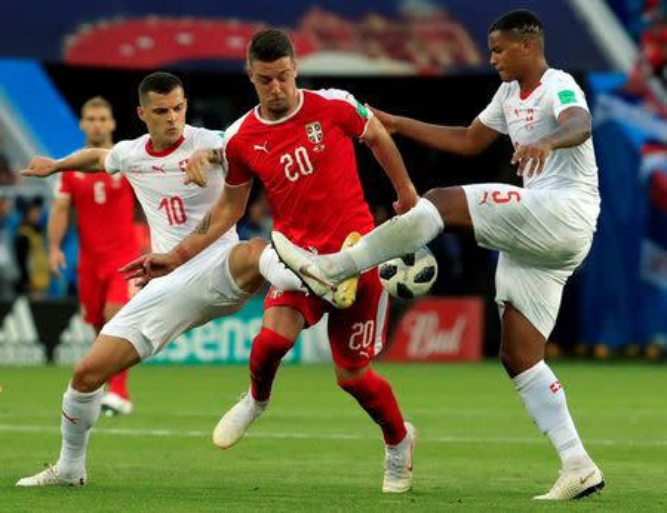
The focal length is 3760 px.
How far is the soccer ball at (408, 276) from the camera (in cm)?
1876.6
